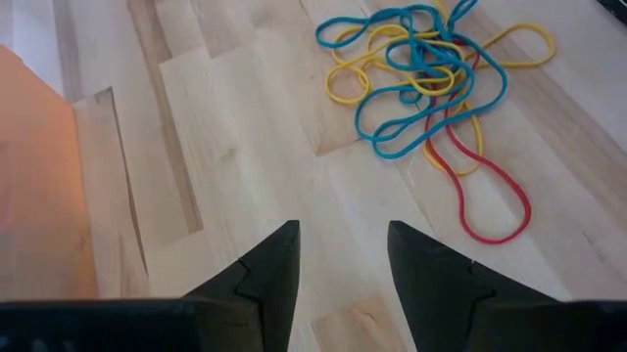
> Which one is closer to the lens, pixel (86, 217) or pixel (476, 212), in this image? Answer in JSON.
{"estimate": "pixel (476, 212)"}
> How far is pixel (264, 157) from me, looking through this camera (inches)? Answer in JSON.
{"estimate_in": 8.7}
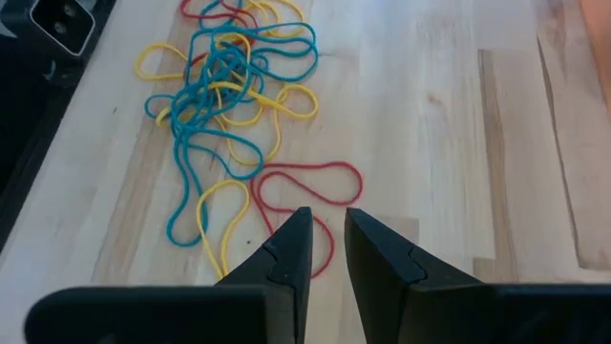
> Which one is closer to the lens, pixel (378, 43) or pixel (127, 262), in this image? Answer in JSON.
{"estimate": "pixel (127, 262)"}
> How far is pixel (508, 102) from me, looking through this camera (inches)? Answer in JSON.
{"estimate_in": 8.5}
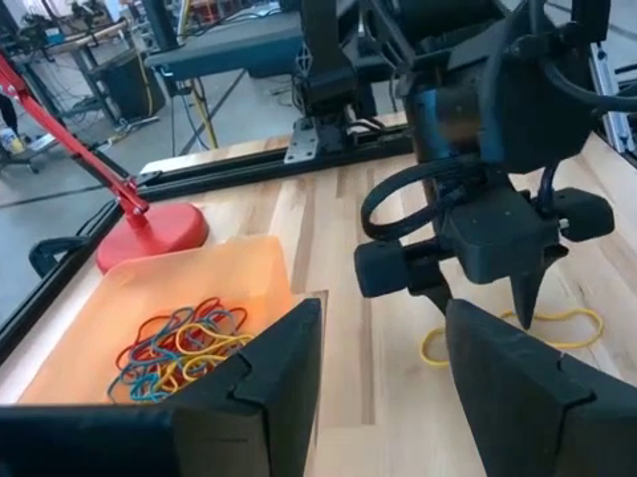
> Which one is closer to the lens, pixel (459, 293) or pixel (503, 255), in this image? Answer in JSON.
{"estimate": "pixel (503, 255)"}
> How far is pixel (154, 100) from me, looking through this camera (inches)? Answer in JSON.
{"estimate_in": 162.8}
